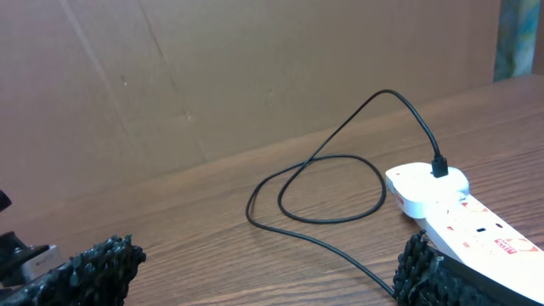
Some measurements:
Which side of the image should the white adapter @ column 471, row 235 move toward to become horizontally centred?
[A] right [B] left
[B]
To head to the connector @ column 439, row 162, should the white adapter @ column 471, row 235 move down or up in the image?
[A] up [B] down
[A]
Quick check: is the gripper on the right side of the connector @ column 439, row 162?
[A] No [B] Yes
[A]
